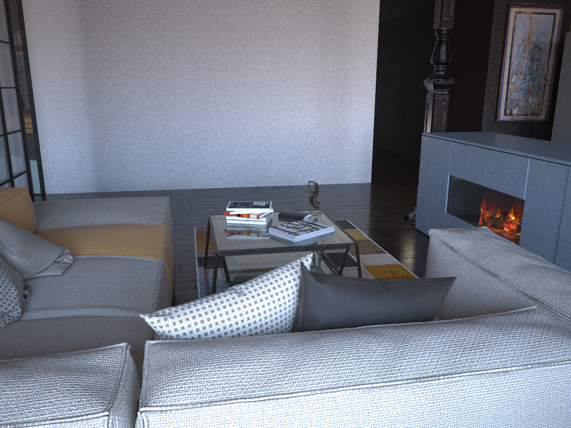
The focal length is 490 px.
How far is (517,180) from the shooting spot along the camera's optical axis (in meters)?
2.96

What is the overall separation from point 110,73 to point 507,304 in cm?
515

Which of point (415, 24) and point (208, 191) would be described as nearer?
point (208, 191)

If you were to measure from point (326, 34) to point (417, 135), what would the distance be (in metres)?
3.16

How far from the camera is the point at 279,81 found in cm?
588

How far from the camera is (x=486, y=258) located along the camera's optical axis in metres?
1.71

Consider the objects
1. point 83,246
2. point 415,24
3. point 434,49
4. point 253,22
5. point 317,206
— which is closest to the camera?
point 83,246

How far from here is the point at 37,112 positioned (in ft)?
17.9

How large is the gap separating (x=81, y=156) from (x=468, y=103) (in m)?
5.07

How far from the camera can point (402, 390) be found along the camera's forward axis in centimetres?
101

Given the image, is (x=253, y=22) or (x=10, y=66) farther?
(x=253, y=22)

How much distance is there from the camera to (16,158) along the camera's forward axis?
435 centimetres

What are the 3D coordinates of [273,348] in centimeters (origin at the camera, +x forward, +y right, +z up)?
(108, -3, -29)

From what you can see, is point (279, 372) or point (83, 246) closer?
point (279, 372)

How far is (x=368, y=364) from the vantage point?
104 centimetres

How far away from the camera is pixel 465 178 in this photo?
138 inches

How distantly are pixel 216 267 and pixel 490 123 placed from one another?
5.30 meters

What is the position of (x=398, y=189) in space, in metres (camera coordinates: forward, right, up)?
(6.03, 1.38, 0.34)

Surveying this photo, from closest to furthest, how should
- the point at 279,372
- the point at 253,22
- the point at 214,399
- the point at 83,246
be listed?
the point at 214,399, the point at 279,372, the point at 83,246, the point at 253,22

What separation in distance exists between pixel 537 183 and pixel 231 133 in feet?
12.6

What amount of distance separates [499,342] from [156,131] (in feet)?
17.1

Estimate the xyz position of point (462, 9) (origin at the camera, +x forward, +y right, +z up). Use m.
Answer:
(6.85, 2.45, 2.88)

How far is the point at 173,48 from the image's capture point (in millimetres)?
5566
